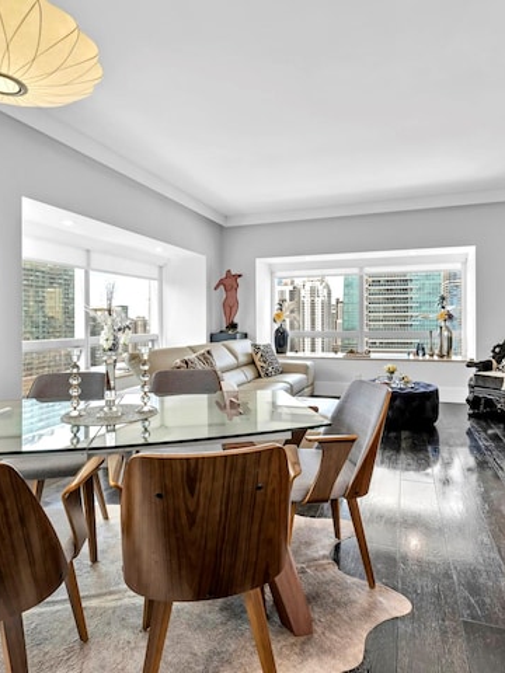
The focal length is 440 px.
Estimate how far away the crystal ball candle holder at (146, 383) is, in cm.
212.4
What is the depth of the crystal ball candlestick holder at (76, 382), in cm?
197.1
